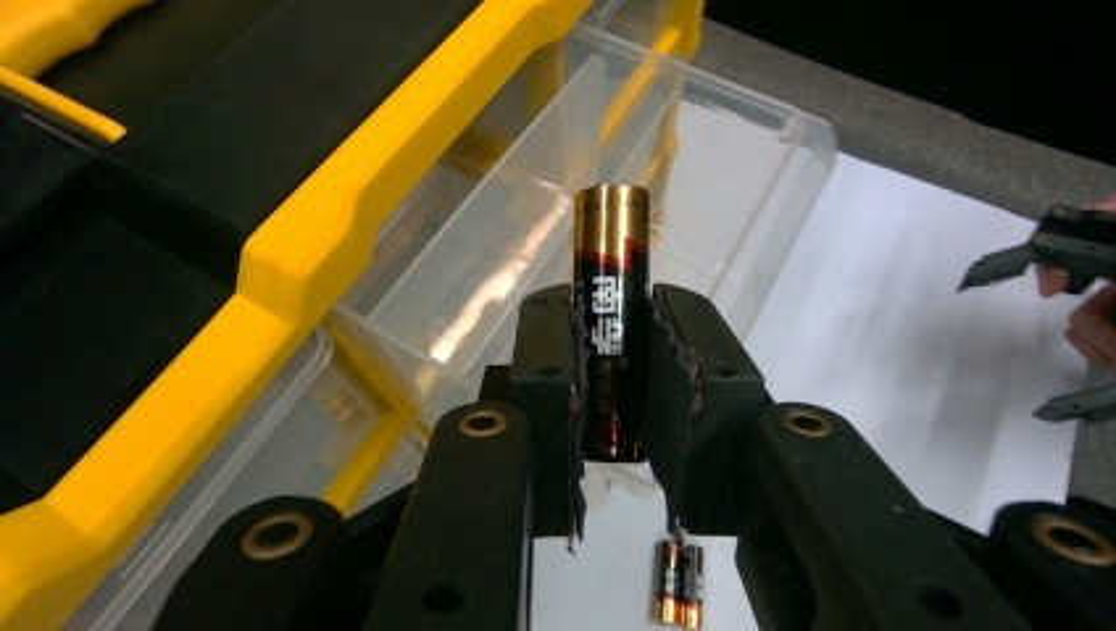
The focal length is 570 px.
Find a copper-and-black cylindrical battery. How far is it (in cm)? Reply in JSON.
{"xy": [609, 203], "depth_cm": 10.3}
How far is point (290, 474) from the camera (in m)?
0.170
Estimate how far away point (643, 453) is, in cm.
9.9
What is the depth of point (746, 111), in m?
0.168
